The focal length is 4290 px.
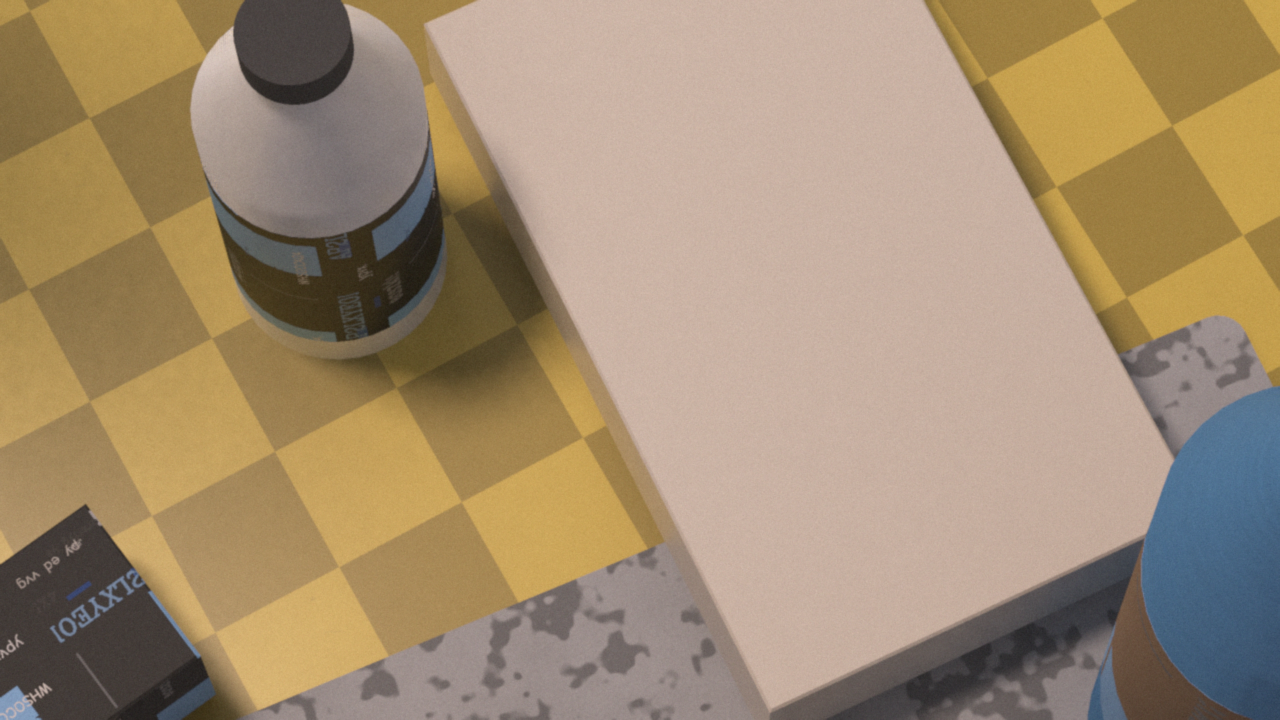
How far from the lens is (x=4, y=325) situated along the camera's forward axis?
1.240 m

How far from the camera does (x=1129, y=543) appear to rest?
1174 millimetres

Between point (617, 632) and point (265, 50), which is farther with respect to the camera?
point (617, 632)

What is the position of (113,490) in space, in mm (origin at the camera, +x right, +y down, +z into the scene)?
(-150, 37, 1223)

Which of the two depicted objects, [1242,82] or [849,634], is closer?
[849,634]

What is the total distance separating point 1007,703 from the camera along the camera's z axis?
1198 mm

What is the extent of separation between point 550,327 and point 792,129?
9.2cm

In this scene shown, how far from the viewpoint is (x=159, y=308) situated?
124.1 centimetres

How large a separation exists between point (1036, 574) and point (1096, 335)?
0.072 metres

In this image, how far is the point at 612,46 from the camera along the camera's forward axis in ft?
4.016

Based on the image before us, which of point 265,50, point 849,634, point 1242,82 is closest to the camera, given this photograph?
point 265,50

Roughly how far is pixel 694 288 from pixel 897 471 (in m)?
0.077

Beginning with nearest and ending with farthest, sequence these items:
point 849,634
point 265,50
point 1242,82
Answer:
1. point 265,50
2. point 849,634
3. point 1242,82

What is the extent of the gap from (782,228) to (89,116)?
0.213 m

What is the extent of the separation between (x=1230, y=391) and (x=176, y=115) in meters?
0.318

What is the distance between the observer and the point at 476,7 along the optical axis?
4.030ft

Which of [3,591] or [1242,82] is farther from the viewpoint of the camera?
[1242,82]

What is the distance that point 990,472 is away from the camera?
1.180 m

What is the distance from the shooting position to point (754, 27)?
4.021ft

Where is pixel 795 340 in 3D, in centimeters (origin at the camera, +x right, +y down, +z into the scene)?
(4.3, -0.5, 119.4)

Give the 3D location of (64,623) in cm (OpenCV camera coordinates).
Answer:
(-15.6, 7.2, 116.5)

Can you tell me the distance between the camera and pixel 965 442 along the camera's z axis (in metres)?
1.183

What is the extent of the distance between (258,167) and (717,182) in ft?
0.494
